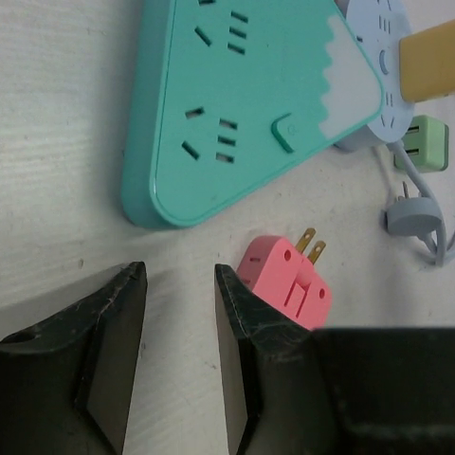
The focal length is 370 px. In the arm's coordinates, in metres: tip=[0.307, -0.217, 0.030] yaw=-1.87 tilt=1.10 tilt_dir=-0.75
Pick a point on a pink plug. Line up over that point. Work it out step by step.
Pink plug: at (276, 270)
Where the gripper would land: (159, 271)
Gap right in the picture ≈ 0.059 m
Gap up in the picture ≈ -0.001 m
Picture right, in the arm's axes = (cos(yaw), sin(yaw)) = (cos(-1.87), sin(-1.87)) = (-0.295, -0.956)
Picture up, in the arm's axes = (-sin(yaw), cos(yaw)) = (0.956, -0.295)
Move = gap right · picture right + gap up · picture up = 0.059 · (-0.295, -0.956) + (-0.001) · (0.956, -0.295) = (-0.018, -0.056) m
New position = tip + move = (0.307, -0.217) + (-0.018, -0.056) = (0.289, -0.273) m
Length of the move = √((-0.018)² + (-0.056)²) = 0.059 m
Lined up before the move (within 0.02 m)? 0.059 ≥ 0.02, so no
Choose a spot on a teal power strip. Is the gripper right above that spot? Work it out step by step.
Teal power strip: at (248, 85)
Where the gripper would land: (159, 271)
Gap right in the picture ≈ 0.010 m
Gap up in the picture ≈ 0.070 m
Picture right, in the arm's axes = (cos(yaw), sin(yaw)) = (cos(-1.87), sin(-1.87)) = (-0.295, -0.956)
Picture up, in the arm's axes = (-sin(yaw), cos(yaw)) = (0.956, -0.295)
Move = gap right · picture right + gap up · picture up = 0.010 · (-0.295, -0.956) + 0.070 · (0.956, -0.295) = (0.064, -0.030) m
New position = tip + move = (0.307, -0.217) + (0.064, -0.030) = (0.371, -0.247) m
Length of the move = √(0.064² + (-0.030)²) = 0.071 m
Lined up (within 0.02 m)? 0.071 ≥ 0.02, so no
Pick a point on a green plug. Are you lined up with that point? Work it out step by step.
Green plug: at (427, 136)
Where the gripper would land: (159, 271)
Gap right in the picture ≈ 0.228 m
Gap up in the picture ≈ 0.098 m
Picture right, in the arm's axes = (cos(yaw), sin(yaw)) = (cos(-1.87), sin(-1.87)) = (-0.295, -0.956)
Picture up, in the arm's axes = (-sin(yaw), cos(yaw)) = (0.956, -0.295)
Move = gap right · picture right + gap up · picture up = 0.228 · (-0.295, -0.956) + 0.098 · (0.956, -0.295) = (0.026, -0.247) m
New position = tip + move = (0.307, -0.217) + (0.026, -0.247) = (0.333, -0.464) m
Length of the move = √(0.026² + (-0.247)²) = 0.248 m
Lined up (within 0.02 m)? 0.248 ≥ 0.02, so no
